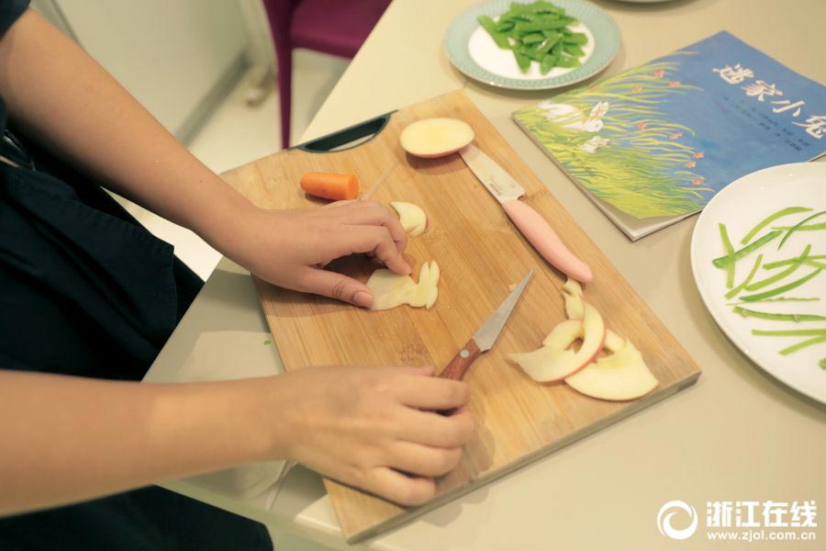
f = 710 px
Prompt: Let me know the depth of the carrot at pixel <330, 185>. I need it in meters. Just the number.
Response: 0.758

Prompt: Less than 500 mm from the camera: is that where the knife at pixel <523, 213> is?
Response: no

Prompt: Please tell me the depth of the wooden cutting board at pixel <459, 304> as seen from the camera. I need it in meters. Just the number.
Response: 0.668

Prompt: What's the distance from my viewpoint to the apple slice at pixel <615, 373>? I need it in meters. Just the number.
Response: 0.604

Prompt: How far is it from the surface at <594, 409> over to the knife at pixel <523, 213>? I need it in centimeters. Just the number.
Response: 21.5

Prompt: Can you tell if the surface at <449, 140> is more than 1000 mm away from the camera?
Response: no

